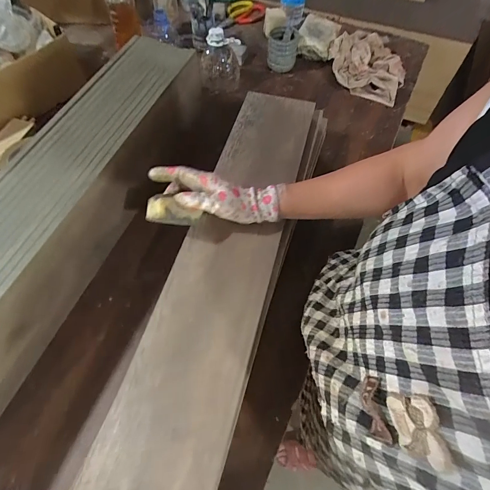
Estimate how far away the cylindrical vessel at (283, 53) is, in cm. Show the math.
Opposite edges: (284, 27), (279, 73)
Real span ≈ 11.3 cm
Span in the image = sqrt((284 - 279)^2 + (73 - 27)^2) = 46 px
Focal length ≈ 320 px
Distance from the camera = focal length * real span / span in the image = 320 * 11.3 / 46 = 78.6 cm
